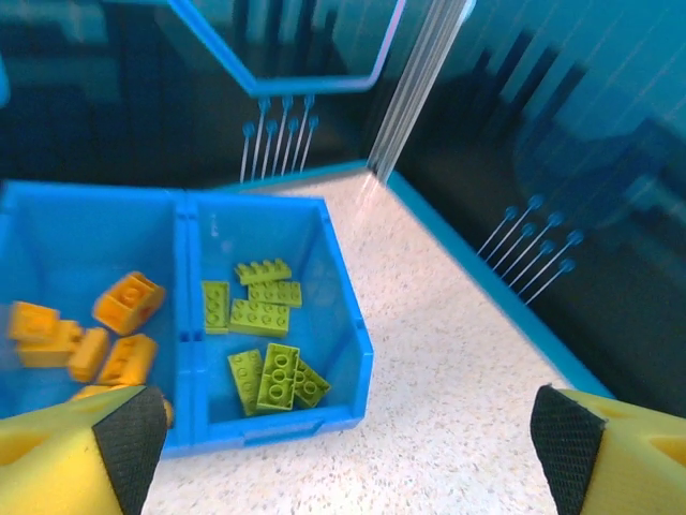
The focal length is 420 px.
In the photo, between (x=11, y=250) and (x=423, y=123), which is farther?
(x=423, y=123)

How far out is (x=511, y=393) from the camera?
0.524 m

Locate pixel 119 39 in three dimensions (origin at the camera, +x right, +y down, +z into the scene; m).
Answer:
(-0.223, -0.217, 0.412)

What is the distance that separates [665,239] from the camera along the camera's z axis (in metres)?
0.484

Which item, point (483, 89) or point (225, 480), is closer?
point (225, 480)

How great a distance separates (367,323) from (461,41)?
1.446ft

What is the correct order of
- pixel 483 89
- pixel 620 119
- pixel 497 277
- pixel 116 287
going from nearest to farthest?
1. pixel 116 287
2. pixel 620 119
3. pixel 483 89
4. pixel 497 277

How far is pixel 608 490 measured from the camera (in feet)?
0.225

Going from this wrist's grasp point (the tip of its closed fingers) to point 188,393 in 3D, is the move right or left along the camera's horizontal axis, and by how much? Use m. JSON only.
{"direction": "left", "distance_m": 0.119}

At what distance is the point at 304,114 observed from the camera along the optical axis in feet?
2.052

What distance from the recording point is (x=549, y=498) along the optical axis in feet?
1.459

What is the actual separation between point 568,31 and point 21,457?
24.76 inches

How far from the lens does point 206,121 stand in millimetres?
538

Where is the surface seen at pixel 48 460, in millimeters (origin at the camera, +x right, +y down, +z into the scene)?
(-43, 30, 61)

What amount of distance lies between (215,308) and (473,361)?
12.93 inches

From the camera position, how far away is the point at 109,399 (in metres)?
0.082

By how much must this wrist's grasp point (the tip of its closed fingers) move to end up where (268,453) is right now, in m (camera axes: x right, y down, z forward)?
(-0.072, 0.152, 0.301)

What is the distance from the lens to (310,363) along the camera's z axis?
1.525ft

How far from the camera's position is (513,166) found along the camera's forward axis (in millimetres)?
609

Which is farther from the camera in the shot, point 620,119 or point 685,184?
point 620,119

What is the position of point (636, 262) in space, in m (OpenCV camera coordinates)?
(0.365, 0.007, 0.514)

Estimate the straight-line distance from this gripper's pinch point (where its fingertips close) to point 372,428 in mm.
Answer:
378

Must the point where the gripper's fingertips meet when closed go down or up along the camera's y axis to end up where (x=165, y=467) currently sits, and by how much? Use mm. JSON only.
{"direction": "down", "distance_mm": 150}

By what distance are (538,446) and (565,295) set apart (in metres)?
0.577

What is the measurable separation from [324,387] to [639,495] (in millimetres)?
390

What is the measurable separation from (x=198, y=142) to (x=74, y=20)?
19.4 centimetres

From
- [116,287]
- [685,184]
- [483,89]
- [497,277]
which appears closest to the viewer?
[116,287]
